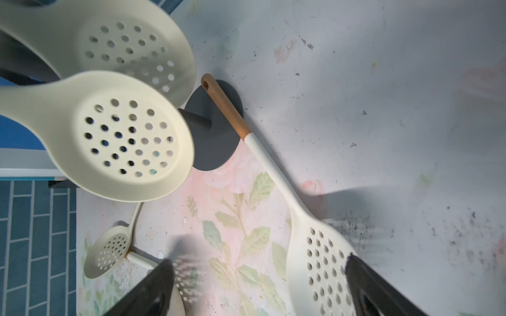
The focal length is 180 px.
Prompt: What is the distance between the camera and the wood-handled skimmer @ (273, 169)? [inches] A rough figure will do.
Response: 9 inches.

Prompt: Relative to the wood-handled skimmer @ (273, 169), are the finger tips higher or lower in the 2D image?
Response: The finger tips are lower in the 2D image.

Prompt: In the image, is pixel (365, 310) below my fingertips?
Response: Yes.

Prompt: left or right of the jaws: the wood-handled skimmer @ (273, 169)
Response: Confirmed: right.

